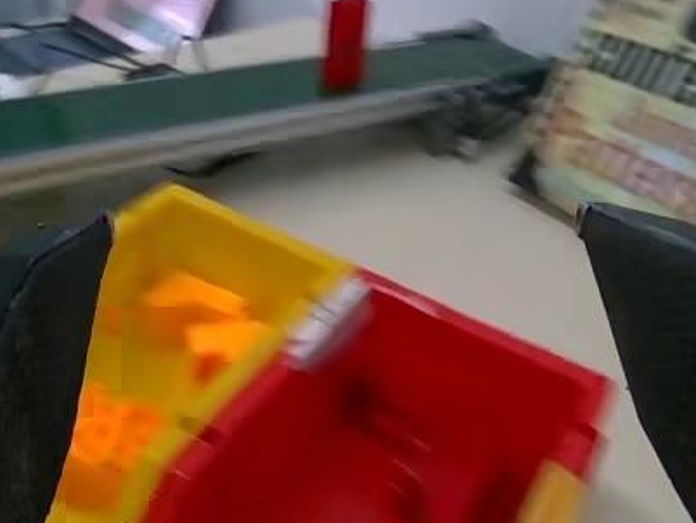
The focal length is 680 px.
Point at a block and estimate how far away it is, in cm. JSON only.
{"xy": [180, 302], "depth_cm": 36.1}
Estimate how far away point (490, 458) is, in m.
0.301
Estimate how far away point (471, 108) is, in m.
0.591
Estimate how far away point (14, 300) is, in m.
0.070
